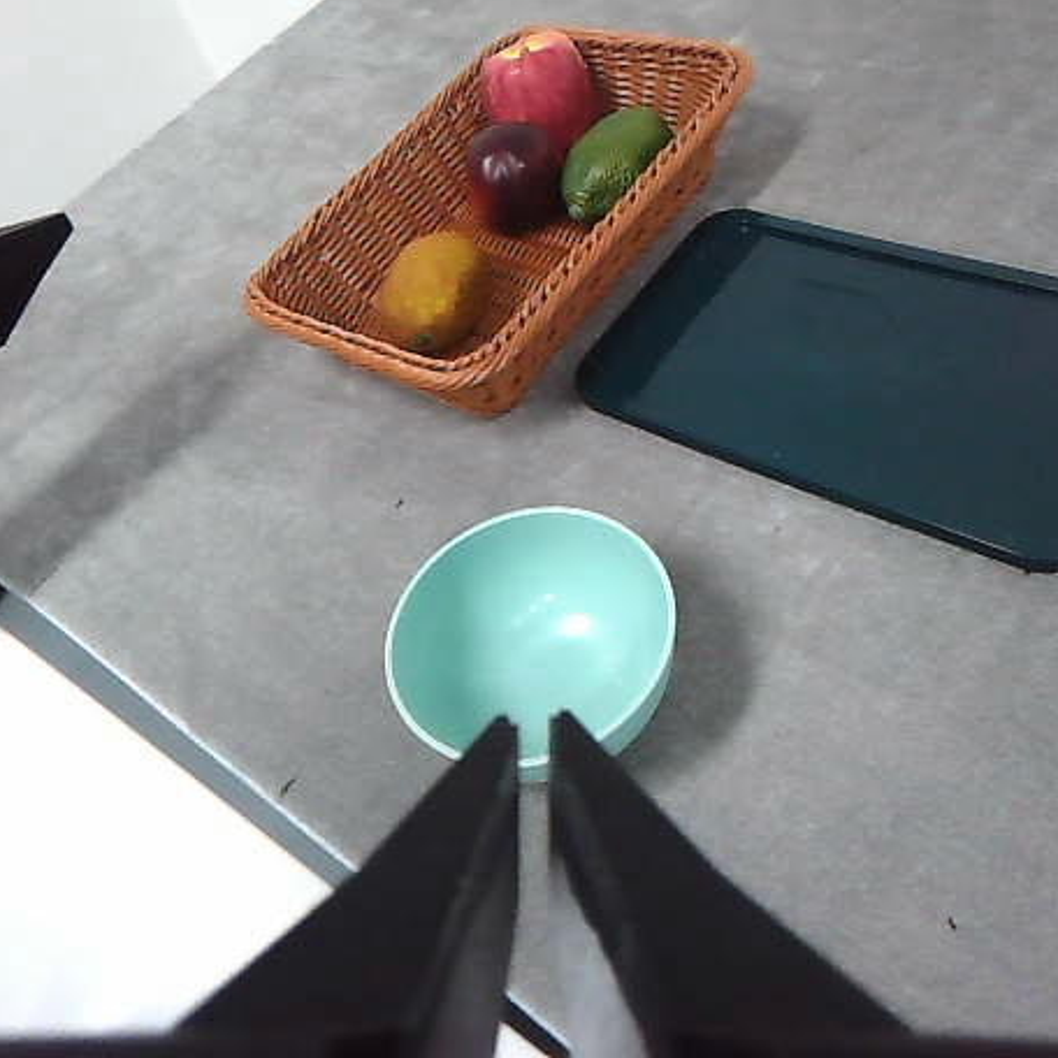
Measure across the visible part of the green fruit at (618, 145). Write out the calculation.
Actual size ≈ 7.3 cm
Endpoints: (567, 205), (651, 109)
Apparent size = sqrt((651 - 567)^2 + (205 - 109)^2) = 128 px
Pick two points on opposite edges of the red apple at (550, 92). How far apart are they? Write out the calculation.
Actual size ≈ 6.5 cm
Endpoints: (493, 121), (588, 73)
Apparent size = sqrt((588 - 493)^2 + (121 - 73)^2) = 106 px
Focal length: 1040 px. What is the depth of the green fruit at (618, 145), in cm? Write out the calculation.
Depth = focal length * actual size / apparent size = 1040 * 7.3 / 128 = 59.3 cm
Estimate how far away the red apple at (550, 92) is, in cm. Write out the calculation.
Depth = focal length * actual size / apparent size = 1040 * 6.5 / 106 = 63.8 cm
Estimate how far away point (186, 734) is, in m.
0.497
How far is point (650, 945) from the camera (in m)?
0.075
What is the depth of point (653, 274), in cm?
60.8
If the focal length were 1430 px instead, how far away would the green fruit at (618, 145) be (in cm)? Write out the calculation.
Depth = focal length * actual size / apparent size = 1430 * 7.3 / 128 = 81.6 cm
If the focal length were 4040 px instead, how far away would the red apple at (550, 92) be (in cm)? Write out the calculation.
Depth = focal length * actual size / apparent size = 4040 * 6.5 / 106 = 247.7 cm
